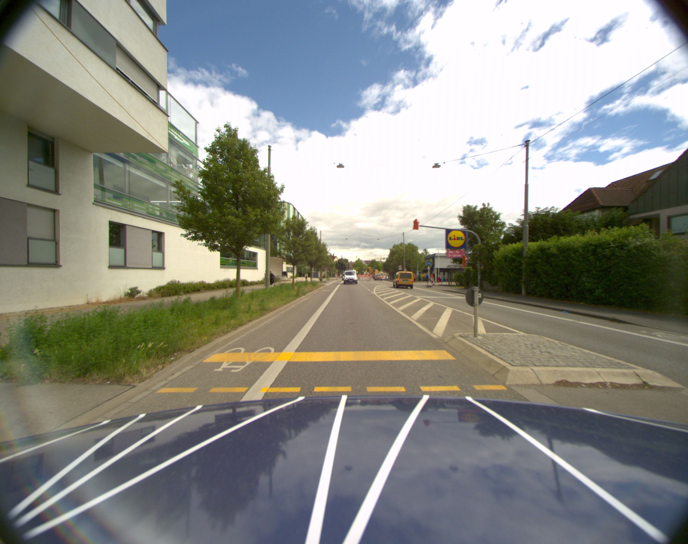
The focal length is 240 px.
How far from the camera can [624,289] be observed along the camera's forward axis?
10.1 meters

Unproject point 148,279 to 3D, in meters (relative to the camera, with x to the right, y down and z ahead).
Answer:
(-11.40, 0.25, 13.99)

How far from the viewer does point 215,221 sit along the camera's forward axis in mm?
10528

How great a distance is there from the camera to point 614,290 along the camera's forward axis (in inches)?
413

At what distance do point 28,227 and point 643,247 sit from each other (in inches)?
910

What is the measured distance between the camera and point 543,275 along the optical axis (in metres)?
13.8

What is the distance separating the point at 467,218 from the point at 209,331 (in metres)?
33.5

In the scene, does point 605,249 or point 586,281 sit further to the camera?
point 586,281

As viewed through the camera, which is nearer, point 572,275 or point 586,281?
point 586,281

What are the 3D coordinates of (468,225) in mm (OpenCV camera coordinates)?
(16213, -6455, 31877)

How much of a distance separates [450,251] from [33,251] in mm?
32928

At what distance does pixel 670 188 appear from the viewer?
16.3 m

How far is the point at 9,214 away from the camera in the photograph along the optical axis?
27.2 ft

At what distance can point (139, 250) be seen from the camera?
13.4 metres

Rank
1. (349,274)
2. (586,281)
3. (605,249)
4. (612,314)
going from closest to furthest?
(612,314)
(605,249)
(586,281)
(349,274)

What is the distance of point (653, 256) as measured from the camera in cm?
917

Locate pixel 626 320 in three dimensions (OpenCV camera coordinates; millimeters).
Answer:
(9612, 1553, 8265)

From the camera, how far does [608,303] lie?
10.8 metres

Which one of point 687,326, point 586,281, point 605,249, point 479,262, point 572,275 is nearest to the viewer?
point 687,326

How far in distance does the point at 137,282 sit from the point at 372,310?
12968 millimetres

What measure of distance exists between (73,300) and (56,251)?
207 centimetres

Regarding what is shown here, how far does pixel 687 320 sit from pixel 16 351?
1743 centimetres

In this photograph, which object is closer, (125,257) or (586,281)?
(586,281)
